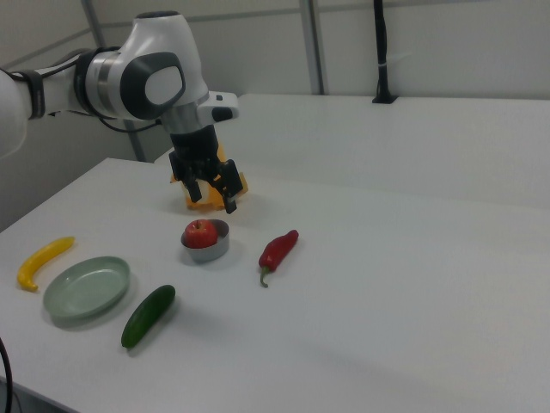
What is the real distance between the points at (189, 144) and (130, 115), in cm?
13.7
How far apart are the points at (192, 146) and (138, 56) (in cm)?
18.1
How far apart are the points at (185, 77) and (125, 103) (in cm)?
11.4
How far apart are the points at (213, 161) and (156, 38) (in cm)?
22.4
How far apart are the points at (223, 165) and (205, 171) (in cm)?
4.6
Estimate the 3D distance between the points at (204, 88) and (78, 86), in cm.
18.8
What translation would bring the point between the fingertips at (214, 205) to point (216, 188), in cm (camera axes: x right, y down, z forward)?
1.2, -3.0, -6.1
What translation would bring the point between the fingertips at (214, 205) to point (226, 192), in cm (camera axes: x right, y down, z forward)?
2.8, -2.2, -6.3
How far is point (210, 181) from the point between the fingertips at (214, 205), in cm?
7.8
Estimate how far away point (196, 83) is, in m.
0.813
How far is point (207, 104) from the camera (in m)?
0.824
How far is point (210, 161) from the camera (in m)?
0.880
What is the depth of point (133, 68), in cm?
71.0
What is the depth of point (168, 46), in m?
0.756
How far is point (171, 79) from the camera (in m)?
0.746
